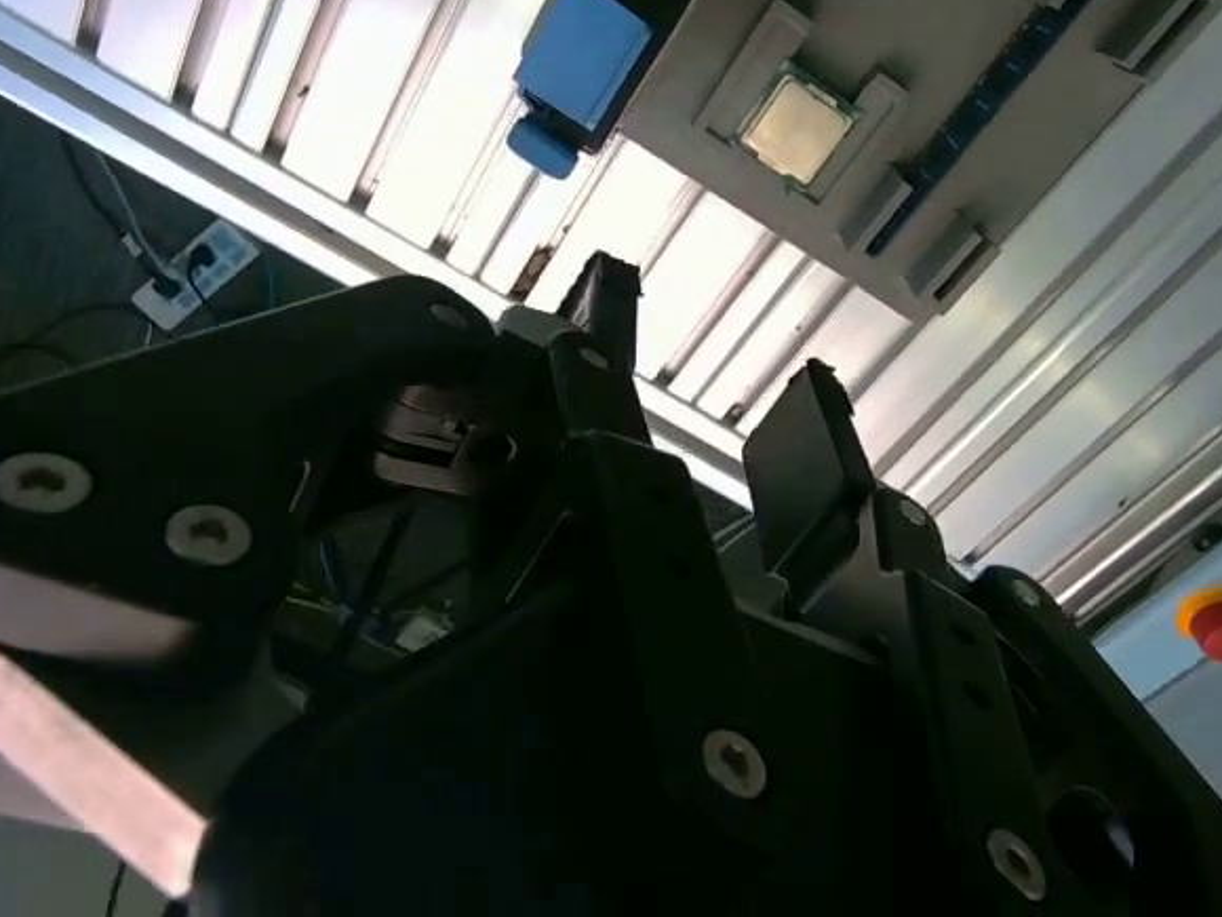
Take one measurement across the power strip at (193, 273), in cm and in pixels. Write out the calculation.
Actual size ≈ 7.3 cm
Edge pixels: (178, 256), (211, 293)
Size in the image = √((211 − 178)² + (293 − 256)²) = 50 px
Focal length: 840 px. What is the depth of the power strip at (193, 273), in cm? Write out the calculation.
Depth = focal length × actual size ÷ size in the image = 840 × 7.3 ÷ 50 = 122.6 cm
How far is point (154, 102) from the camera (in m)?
0.346
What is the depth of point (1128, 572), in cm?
45.1
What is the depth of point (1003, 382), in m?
0.397
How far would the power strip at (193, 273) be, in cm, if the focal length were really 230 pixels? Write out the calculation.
Depth = focal length × actual size ÷ size in the image = 230 × 7.3 ÷ 50 = 33.6 cm
